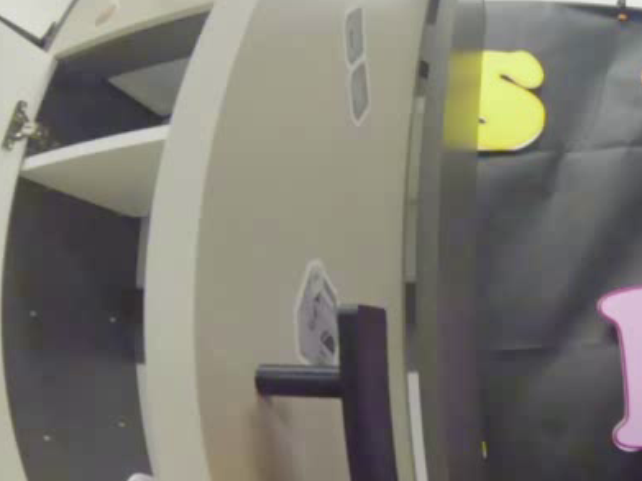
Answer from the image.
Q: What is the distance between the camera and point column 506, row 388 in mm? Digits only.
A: 783
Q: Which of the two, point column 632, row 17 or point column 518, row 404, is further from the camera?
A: point column 632, row 17
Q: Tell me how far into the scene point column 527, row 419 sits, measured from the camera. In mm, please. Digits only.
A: 754
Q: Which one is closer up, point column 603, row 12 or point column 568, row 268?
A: point column 568, row 268
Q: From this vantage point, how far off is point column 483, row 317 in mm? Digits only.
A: 840
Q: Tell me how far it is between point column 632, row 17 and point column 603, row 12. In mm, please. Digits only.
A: 72
